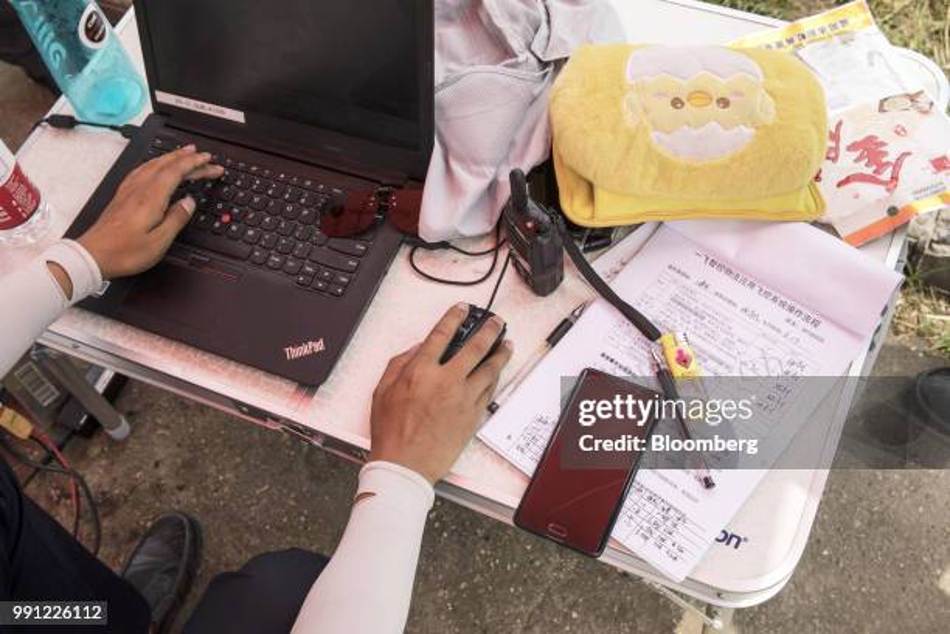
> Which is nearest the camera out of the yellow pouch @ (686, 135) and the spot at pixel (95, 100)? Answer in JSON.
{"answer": "yellow pouch @ (686, 135)"}
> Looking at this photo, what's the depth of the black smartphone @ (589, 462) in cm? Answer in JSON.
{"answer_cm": 80.7}
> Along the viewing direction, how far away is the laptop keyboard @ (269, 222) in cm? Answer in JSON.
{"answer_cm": 90.3}
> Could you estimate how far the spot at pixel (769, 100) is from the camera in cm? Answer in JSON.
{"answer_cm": 84.4}
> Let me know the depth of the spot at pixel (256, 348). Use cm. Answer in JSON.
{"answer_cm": 86.1}
